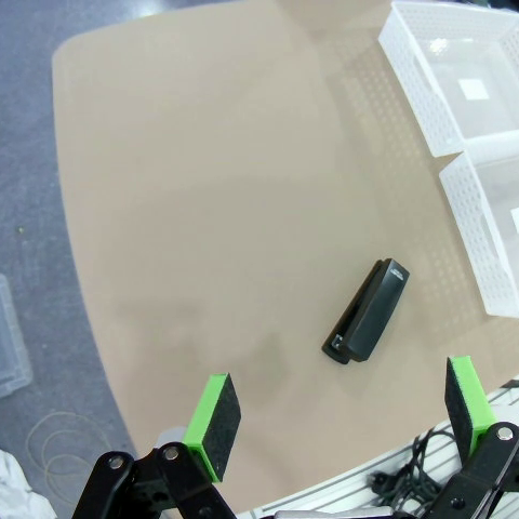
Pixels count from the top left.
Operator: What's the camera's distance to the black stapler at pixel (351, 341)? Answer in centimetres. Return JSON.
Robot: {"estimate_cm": 36.4}
